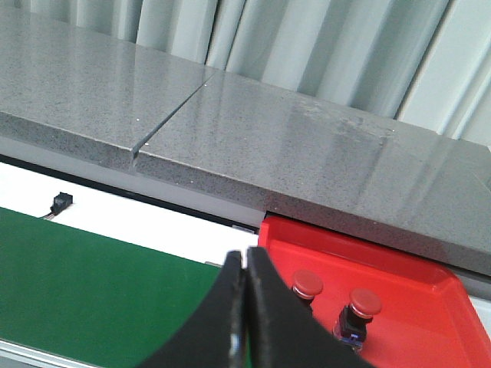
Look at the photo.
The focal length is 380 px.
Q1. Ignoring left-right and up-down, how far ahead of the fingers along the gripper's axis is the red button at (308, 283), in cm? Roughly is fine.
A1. 27

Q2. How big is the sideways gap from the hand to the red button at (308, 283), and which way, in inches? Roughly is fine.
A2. right by 3

